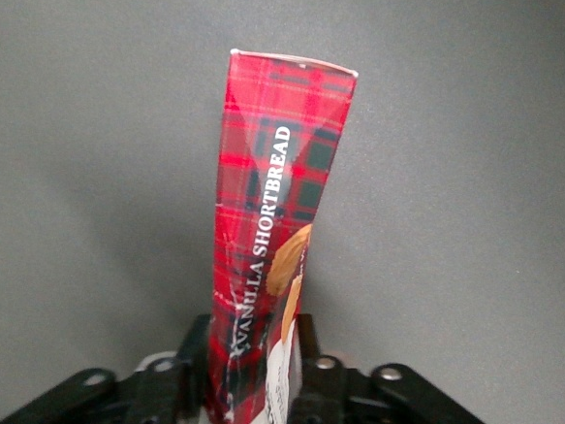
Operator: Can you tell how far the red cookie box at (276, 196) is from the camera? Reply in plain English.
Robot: Around 11.8cm.
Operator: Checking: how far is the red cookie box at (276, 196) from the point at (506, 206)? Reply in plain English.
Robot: That's roughly 18.0cm.
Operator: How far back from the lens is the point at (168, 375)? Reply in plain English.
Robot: Around 11.1cm.
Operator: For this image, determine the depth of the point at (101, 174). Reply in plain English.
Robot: That's 22.4cm.
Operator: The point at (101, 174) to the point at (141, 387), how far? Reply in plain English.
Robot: Around 15.6cm, point to point.
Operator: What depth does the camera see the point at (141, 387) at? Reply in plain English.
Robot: Looks like 10.4cm.
